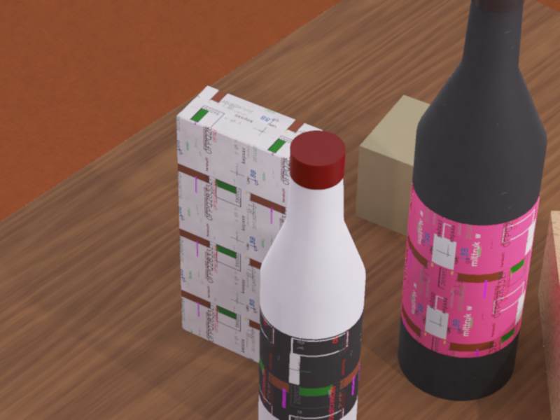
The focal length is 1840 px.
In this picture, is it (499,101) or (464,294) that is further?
(464,294)

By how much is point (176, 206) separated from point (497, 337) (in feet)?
0.906

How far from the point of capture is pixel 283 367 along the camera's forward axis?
106.4cm

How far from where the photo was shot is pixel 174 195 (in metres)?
1.305

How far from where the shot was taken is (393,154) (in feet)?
4.076

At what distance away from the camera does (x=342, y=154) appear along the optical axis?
0.983m

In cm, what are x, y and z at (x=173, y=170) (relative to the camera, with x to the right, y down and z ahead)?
(-7.6, -2.9, 132.6)

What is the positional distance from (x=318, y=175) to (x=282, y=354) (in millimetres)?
129

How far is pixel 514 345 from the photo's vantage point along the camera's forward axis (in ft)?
3.794

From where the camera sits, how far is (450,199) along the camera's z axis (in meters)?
1.056

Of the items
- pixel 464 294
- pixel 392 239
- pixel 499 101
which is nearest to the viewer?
pixel 499 101

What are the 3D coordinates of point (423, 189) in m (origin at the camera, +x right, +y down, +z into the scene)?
(0.084, -0.012, 1.070)

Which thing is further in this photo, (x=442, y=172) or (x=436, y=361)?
(x=436, y=361)

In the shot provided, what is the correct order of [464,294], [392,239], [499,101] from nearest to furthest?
[499,101]
[464,294]
[392,239]

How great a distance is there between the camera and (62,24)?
295.8cm

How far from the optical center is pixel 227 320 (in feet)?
3.855

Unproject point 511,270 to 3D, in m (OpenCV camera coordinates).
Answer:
(0.138, 0.036, 1.097)

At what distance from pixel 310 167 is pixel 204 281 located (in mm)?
210

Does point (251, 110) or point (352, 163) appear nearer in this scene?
point (251, 110)

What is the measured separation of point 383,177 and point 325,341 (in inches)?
9.30

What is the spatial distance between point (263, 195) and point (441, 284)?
120mm

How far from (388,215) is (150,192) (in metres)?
0.171

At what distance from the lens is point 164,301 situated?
122.6 cm
